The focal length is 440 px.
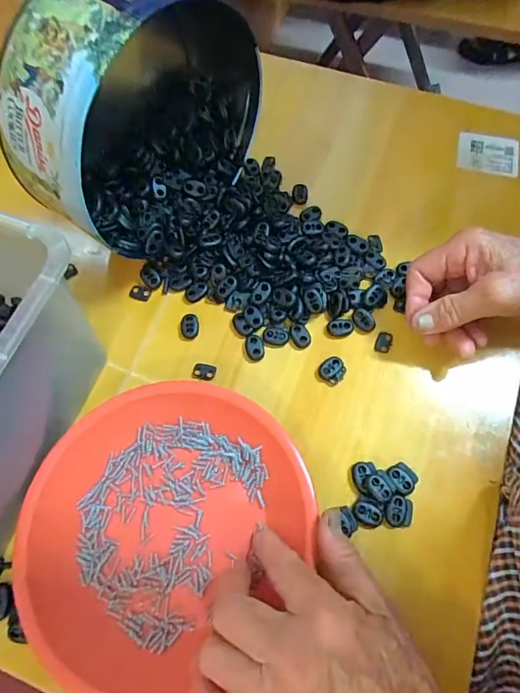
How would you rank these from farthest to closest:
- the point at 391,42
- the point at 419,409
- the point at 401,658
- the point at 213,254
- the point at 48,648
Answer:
the point at 391,42, the point at 213,254, the point at 419,409, the point at 48,648, the point at 401,658

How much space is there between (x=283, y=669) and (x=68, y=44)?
1.151ft

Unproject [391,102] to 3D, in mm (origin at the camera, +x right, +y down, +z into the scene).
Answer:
(142, -265, 460)

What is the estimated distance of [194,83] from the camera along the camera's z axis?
38.2 centimetres

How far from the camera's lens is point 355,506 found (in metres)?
0.320

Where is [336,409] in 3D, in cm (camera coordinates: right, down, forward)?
(6.0, 4.9, 34.9)

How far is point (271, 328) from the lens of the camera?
0.370 metres

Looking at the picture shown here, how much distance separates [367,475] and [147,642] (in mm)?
180

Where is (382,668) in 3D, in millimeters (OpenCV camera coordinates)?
(62, 162, 230)

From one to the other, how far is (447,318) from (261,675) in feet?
0.801

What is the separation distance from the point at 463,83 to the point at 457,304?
3.591 ft

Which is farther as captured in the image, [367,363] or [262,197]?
[262,197]

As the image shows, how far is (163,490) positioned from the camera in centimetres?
33.0

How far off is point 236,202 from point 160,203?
0.220ft

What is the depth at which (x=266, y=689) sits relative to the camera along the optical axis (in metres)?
0.235

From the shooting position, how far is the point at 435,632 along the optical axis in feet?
0.968

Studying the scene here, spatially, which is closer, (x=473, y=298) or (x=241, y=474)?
(x=473, y=298)

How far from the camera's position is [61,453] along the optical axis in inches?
12.99

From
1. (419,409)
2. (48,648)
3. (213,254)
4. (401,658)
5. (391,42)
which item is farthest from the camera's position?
(391,42)

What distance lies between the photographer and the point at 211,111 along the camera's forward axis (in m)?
0.387

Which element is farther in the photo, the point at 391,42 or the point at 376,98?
the point at 391,42

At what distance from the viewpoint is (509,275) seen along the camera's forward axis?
289mm

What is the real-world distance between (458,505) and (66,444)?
0.286 meters
